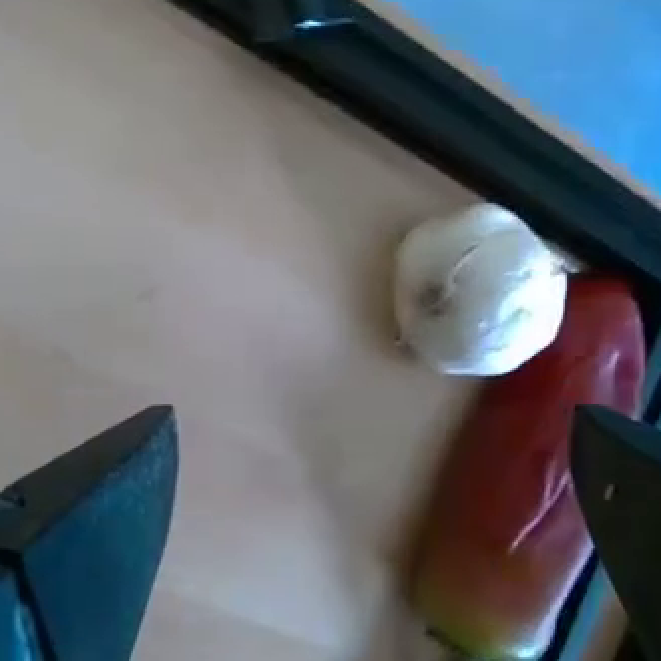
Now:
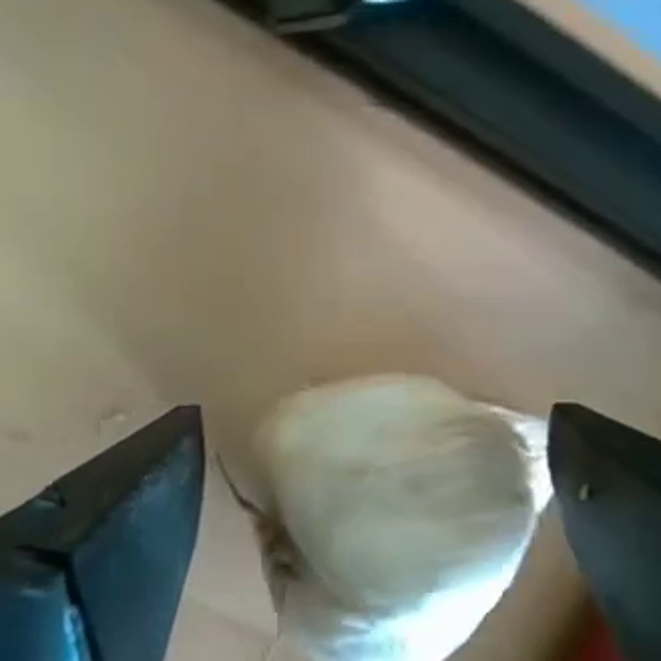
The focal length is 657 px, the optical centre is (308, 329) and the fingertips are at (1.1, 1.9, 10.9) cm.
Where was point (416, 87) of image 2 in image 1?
[340, 79]
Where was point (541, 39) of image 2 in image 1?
[413, 52]
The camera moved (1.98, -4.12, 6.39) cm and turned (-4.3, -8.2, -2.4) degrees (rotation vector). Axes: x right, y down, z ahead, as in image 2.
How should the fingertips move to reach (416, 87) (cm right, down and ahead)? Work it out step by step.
In image 1: (340, 79)
Lens distortion: small
With the camera's turn undone = (340, 79) rotated by (4.3, 8.2, 2.4) degrees = (450, 19)
Parallax in y = 19 - 87 = -68 px
Pixels from centre = 19 - 329 = -310 px
Depth = (focal length · move down - pixels from centre · move ahead) / parallax = (657 · (-4.12) - (-310) · 6.39) / (-68) = (-2706.84 - (-1980.9)) / (-68) = -725.94 / (-68) = 10.7 cm
Right of the camera = (x - centre x) · depth / focal length = (416 - 308) · 10.7 / 657 = 1.8 cm
Down from the camera = (y - centre y) · depth / focal length = (87 - 329) · 10.7 / 657 = -3.9 cm
From the fingertips = (right, down, depth) - fingertips = (1.8, -3.9, 10.7) - (1.1, 1.9, 10.9) = (0.7, -5.8, -0.2) cm
Between the fingers? no
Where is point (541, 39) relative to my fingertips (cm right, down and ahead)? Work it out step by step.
In image 1: (413, 52)
Lens distortion: small
With the camera's turn undone = (413, 52) rotated by (4.3, 8.2, 2.4) degrees = (532, -12)
Parallax in y = -12 - 39 = -51 px
Pixels from centre = -12 - 329 = -341 px
Depth = (focal length · move down - pixels from centre · move ahead) / parallax = (657 · (-4.12) - (-341) · 6.39) / (-51) = (-2706.84 - (-2178.99)) / (-51) = -527.85 / (-51) = 10.3 cm
Right of the camera = (x - centre x) · depth / focal length = (541 - 308) · 10.3 / 657 = 3.7 cm
Down from the camera = (y - centre y) · depth / focal length = (39 - 329) · 10.3 / 657 = -4.5 cm
From the fingertips = (right, down, depth) - fingertips = (3.7, -4.5, 10.3) - (1.1, 1.9, 10.9) = (2.6, -6.4, -0.6) cm
Between the fingers? no
